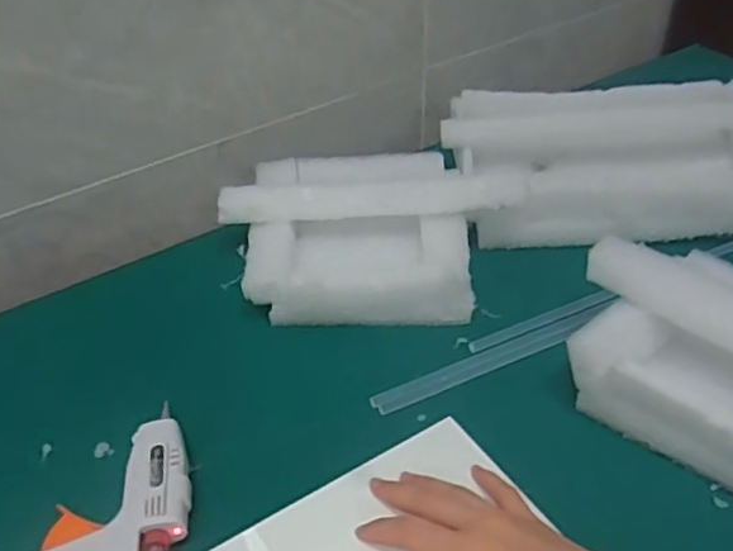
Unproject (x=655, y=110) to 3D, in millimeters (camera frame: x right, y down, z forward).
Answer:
(267, -152, 690)

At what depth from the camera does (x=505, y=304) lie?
24.23 inches

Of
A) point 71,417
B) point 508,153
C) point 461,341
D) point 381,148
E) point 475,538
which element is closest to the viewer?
point 475,538

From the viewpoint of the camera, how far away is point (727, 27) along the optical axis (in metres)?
0.867

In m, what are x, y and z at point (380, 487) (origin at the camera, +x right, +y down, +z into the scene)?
(0.008, 0.124, 0.432)

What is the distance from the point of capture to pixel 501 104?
27.63 inches

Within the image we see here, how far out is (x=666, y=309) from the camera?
1.534 ft

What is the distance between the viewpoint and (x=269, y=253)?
559mm

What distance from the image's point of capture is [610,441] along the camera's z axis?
1.556 feet

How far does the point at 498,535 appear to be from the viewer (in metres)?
0.365

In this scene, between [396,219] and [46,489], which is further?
[396,219]

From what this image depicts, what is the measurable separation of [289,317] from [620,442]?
24.7 cm

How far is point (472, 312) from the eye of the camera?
55.0 centimetres

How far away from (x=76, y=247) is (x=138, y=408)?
0.213m

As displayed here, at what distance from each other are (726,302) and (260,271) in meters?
0.310

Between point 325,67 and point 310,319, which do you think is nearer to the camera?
point 310,319

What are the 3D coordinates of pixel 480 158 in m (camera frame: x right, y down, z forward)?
(0.102, -0.104, 0.665)

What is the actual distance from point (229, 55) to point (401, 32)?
0.190 metres

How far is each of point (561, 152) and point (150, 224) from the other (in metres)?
0.384

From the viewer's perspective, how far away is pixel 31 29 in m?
0.543

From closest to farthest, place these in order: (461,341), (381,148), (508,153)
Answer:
(461,341) → (508,153) → (381,148)

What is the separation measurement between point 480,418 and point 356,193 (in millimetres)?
199

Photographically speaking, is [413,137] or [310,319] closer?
[310,319]
